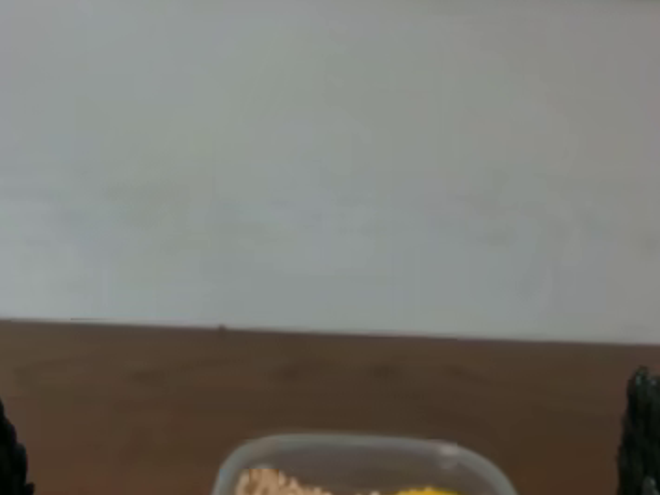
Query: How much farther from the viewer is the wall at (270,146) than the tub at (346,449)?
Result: 24.2 centimeters.
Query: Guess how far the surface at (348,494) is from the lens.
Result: 35.5 centimeters.
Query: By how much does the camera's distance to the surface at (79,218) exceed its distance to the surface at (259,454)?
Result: 26.3 centimeters.
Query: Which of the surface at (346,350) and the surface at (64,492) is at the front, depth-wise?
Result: The surface at (64,492).
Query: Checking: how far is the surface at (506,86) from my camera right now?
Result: 59.5 centimeters.
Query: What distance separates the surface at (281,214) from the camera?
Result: 61.5 centimeters.
